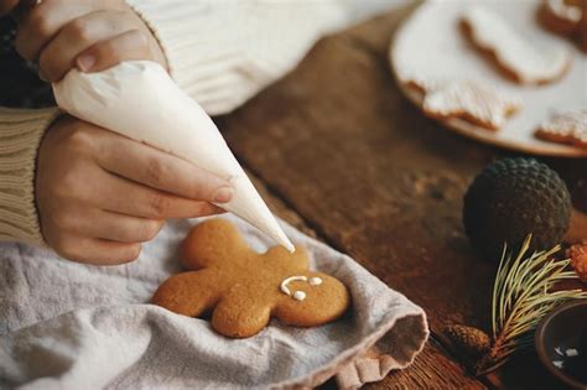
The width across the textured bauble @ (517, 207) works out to 6.2cm.
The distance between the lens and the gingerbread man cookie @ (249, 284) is 62.0cm.
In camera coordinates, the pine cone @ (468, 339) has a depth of 61.3cm.
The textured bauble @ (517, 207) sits 64.4cm from the camera.
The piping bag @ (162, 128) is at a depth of 56.2cm.
